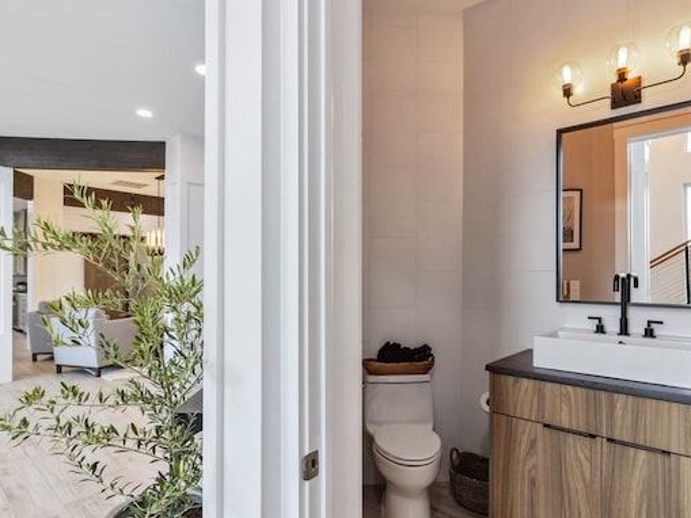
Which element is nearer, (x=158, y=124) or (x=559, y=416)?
(x=559, y=416)

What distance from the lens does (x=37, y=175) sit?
619 cm

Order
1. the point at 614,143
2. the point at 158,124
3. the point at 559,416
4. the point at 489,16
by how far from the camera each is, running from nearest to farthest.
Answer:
the point at 559,416
the point at 614,143
the point at 489,16
the point at 158,124

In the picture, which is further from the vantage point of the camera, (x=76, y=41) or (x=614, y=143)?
(x=76, y=41)

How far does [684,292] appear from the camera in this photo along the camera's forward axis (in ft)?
5.85

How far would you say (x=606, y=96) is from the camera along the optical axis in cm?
203

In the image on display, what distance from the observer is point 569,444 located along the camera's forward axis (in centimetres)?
164

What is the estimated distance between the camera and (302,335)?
31.3 inches

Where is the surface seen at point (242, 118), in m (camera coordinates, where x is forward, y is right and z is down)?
(0.82, -0.20, -0.27)

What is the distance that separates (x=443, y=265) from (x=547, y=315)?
65cm

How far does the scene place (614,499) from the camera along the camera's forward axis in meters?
1.52

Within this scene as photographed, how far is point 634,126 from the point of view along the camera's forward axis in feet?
6.43

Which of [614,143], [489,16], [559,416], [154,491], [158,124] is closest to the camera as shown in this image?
[154,491]

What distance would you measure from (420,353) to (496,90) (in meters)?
1.56

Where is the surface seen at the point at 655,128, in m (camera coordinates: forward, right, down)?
(1.90, 1.40, -0.59)

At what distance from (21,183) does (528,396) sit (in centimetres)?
645

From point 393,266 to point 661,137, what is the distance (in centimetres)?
143

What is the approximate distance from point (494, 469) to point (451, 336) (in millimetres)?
830

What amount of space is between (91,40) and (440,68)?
7.01ft

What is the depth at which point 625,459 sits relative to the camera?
151 centimetres

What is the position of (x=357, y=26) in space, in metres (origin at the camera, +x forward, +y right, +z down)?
(0.93, 0.03, -0.50)

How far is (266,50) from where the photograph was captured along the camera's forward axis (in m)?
0.82

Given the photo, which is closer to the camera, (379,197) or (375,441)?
(375,441)
